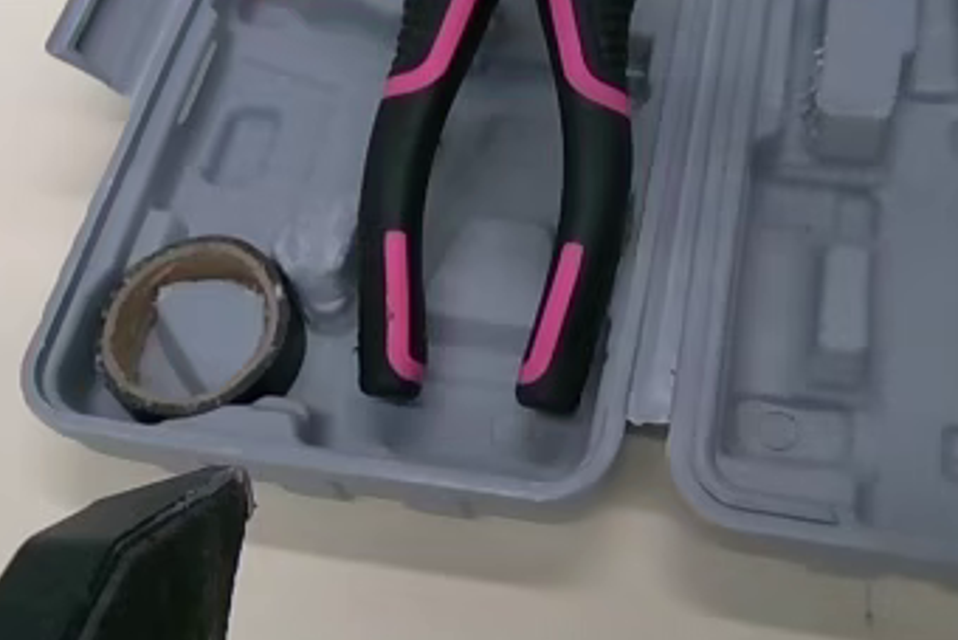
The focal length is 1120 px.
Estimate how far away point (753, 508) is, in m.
0.187
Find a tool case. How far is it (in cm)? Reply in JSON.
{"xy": [832, 249], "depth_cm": 22.1}
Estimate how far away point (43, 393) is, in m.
0.213
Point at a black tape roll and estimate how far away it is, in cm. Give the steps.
Location: (201, 257)
Edge pixels: (100, 347), (293, 304)
Apparent size = sqrt((293 - 100)**2 + (347 - 304)**2) = 198 px
Actual size ~ 4.0 cm
Distance from the camera = focal length * actual size / apparent size = 1120 * 4.0 / 198 = 22.6 cm
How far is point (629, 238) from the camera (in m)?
0.222
